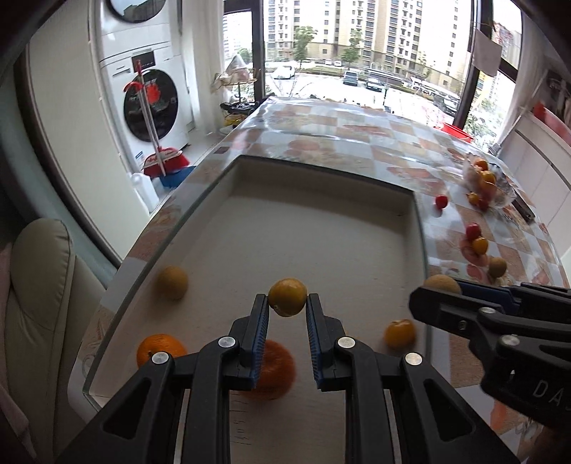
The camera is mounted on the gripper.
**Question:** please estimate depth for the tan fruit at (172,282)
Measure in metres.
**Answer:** 0.154 metres.

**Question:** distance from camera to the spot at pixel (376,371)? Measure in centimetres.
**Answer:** About 6.2 centimetres.

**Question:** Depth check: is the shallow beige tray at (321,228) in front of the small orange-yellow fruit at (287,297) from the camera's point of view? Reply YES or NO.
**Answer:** NO

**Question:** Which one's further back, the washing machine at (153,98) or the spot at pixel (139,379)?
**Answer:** My answer is the washing machine at (153,98).

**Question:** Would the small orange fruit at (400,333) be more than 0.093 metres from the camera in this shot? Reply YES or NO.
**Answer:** YES

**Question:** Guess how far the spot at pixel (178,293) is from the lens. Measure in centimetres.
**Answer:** It's roughly 15.8 centimetres from the lens.

